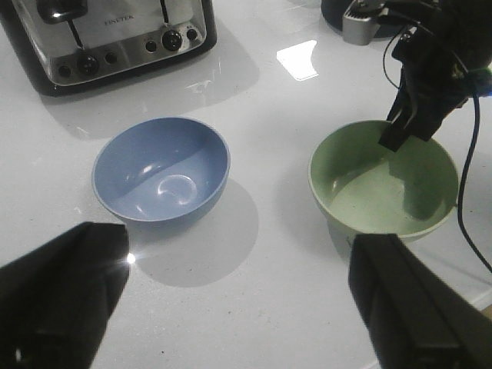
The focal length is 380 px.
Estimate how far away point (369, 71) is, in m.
0.541
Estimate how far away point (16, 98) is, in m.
0.534
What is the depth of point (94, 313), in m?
0.082
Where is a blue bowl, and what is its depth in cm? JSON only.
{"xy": [161, 170], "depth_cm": 42.9}
